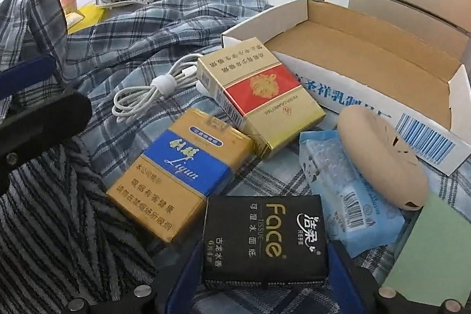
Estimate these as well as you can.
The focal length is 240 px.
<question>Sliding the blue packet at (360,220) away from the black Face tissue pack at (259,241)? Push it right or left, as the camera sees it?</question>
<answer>right</answer>
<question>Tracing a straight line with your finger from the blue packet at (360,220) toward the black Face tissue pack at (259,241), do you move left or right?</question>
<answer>left</answer>
